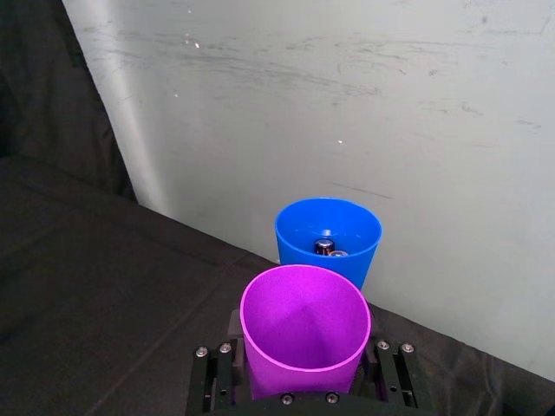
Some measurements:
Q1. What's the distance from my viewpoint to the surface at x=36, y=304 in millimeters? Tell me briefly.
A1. Looks like 383 mm.

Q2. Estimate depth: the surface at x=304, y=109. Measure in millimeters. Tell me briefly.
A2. It's 638 mm away.

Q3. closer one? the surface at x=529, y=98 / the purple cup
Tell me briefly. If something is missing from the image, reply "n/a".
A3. Looks like the purple cup.

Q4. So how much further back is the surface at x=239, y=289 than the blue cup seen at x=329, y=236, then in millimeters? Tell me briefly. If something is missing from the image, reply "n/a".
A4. About 158 mm further away.

